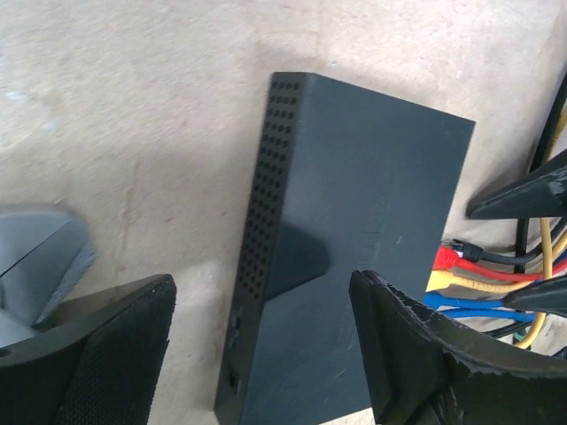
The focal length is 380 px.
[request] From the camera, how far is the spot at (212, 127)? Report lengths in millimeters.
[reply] 141
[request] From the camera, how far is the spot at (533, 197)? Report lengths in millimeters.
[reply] 225
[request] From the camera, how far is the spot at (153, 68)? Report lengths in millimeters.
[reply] 125
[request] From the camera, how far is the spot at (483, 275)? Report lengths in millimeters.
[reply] 247
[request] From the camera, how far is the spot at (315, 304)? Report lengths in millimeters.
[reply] 160
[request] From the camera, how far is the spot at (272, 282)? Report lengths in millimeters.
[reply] 144
